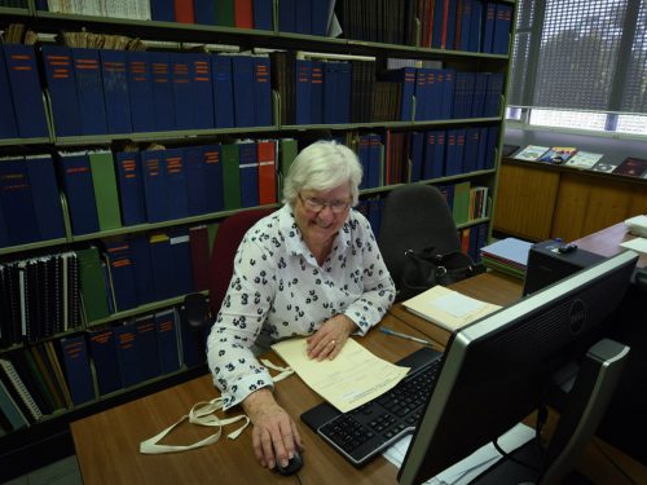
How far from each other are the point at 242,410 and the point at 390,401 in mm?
341

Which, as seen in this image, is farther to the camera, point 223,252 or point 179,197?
point 179,197

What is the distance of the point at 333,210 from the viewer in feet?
4.46

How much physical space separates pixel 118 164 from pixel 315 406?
142cm

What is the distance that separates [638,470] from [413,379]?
0.48 m

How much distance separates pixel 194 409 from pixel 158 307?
1.25 m

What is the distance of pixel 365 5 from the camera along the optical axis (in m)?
2.47

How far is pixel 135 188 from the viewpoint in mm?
2030

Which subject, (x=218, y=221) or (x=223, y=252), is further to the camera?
(x=218, y=221)

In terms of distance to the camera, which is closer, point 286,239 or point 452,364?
point 452,364

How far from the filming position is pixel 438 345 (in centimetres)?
132

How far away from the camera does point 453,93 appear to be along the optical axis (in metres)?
3.10

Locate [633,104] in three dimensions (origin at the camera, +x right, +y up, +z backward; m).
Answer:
(2.59, 1.16, -3.79)

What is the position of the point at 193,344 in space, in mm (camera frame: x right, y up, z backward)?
(-658, -519, -2373)

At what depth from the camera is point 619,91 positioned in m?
3.85

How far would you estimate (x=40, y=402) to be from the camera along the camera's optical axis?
6.64 ft

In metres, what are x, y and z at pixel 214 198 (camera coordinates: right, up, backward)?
(-0.52, 0.21, -2.24)

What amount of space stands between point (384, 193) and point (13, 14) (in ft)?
6.68

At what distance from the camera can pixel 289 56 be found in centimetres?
227

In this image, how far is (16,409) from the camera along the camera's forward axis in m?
1.97

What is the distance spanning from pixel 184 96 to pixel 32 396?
1.43 meters

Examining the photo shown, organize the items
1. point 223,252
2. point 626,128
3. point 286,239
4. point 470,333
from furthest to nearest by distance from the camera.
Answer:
1. point 626,128
2. point 223,252
3. point 286,239
4. point 470,333

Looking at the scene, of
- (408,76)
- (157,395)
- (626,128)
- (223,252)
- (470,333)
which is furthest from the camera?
(626,128)
